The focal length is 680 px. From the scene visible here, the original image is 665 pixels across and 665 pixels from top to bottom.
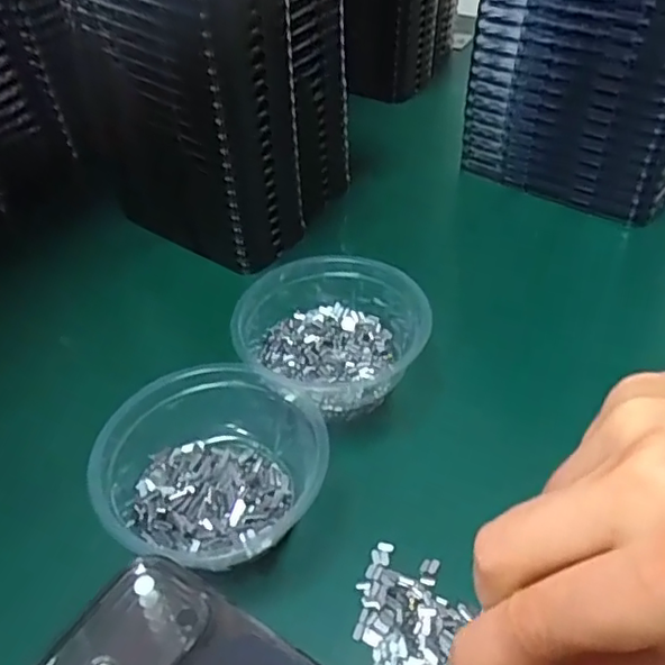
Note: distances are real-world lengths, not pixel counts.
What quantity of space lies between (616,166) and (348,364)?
262 millimetres

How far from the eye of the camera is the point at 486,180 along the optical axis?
0.58 meters

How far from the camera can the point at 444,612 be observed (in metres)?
0.31

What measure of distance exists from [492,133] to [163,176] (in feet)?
0.87

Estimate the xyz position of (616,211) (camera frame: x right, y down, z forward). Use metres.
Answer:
(0.218, -0.093, 0.525)

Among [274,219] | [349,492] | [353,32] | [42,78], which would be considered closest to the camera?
[349,492]

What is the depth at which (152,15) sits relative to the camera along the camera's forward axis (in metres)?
0.40

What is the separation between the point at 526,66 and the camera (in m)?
0.50

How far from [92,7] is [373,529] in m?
0.36

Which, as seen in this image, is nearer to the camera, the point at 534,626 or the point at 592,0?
the point at 534,626

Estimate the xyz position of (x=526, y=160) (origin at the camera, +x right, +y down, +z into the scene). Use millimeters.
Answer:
(155, -138, 549)

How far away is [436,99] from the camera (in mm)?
710

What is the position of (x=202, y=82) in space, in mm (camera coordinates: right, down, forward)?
(-77, -148, 406)

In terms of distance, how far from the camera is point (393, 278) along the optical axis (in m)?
0.42

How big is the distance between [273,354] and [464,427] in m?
0.13

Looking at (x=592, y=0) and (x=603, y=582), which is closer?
(x=603, y=582)

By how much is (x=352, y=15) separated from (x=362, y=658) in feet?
1.80

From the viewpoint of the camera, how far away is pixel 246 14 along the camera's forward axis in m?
0.39

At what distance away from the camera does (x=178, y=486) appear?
35.0 cm

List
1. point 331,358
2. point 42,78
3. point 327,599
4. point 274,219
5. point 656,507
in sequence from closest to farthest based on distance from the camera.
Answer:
1. point 656,507
2. point 327,599
3. point 331,358
4. point 274,219
5. point 42,78

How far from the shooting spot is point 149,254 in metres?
0.54

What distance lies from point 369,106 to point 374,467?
433 millimetres
